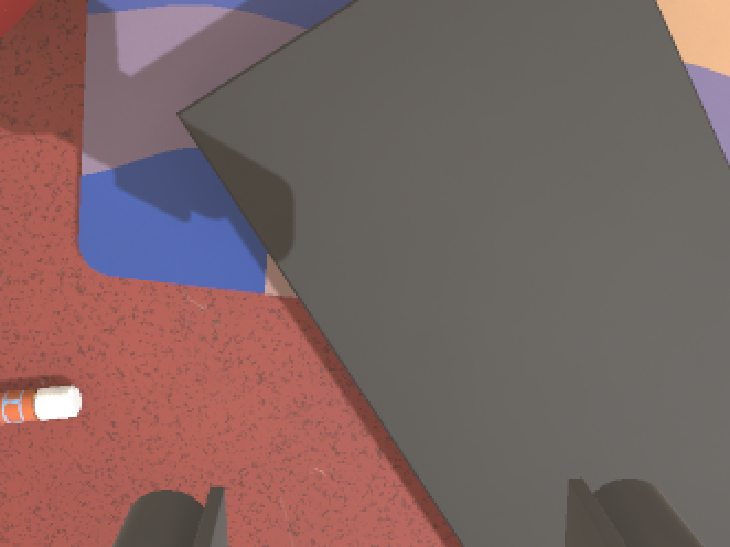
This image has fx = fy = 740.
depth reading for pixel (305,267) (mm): 192
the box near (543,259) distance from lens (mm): 196
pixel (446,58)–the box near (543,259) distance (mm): 58
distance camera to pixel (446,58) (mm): 179
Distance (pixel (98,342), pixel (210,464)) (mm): 52
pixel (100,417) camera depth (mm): 225
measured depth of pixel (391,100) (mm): 181
